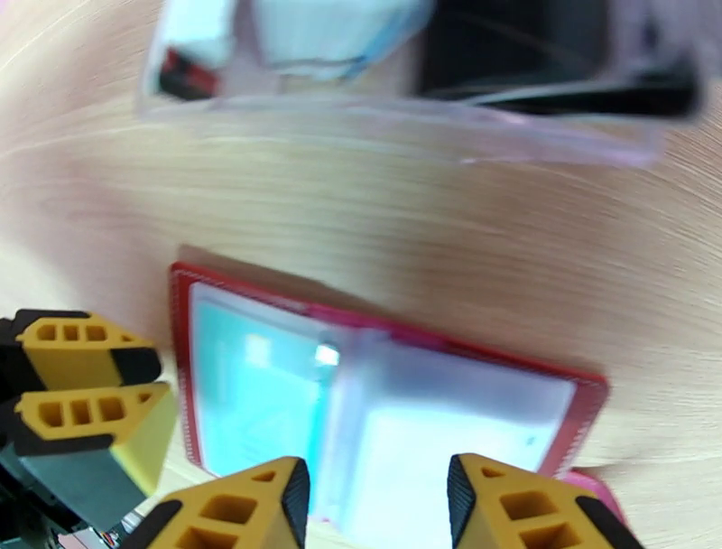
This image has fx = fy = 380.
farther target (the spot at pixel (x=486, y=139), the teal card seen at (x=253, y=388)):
teal card seen at (x=253, y=388)
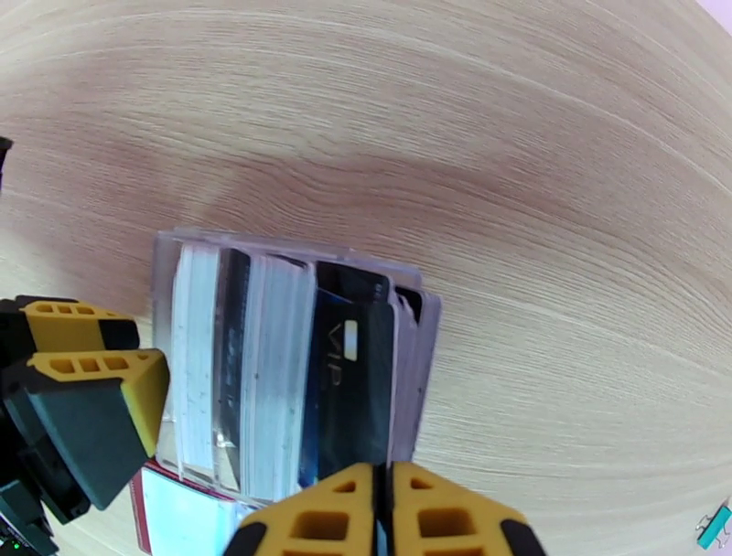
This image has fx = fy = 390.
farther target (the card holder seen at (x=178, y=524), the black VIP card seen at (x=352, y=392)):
card holder
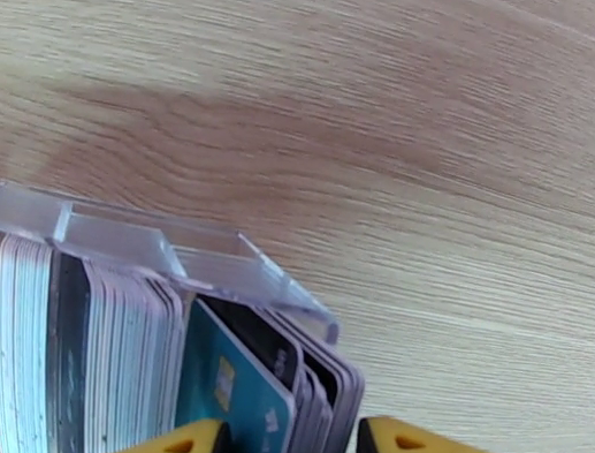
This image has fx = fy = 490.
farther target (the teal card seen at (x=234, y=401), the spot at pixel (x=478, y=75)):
spot at pixel (x=478, y=75)
